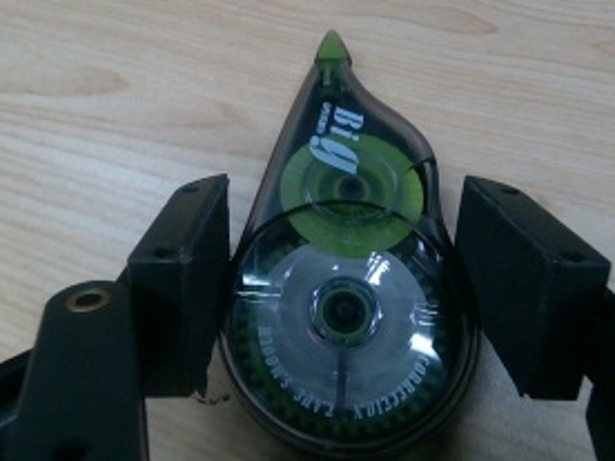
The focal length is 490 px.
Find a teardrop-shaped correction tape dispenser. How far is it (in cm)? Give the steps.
Location: (342, 270)
Opposite edges: (251, 216), (464, 295)
Size in the image = √((464 - 251)² + (295 - 216)²) = 227 px
Actual size ≈ 3.9 cm
Depth = focal length · actual size / size in the image = 490 · 3.9 / 227 = 8.4 cm
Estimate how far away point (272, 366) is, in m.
0.074
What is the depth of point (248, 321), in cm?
7.7
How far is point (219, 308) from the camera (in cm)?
8.3
